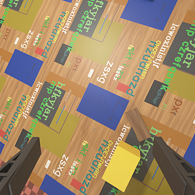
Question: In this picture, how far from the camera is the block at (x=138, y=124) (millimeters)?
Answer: Approx. 237mm

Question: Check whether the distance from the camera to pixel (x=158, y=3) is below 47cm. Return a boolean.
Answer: True

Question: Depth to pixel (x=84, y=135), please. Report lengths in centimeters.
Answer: Approx. 26.8cm

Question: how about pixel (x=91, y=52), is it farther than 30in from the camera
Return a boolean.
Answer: False

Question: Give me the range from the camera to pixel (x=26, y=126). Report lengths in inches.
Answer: Approx. 11.7in

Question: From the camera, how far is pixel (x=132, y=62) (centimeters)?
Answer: Approx. 26.1cm

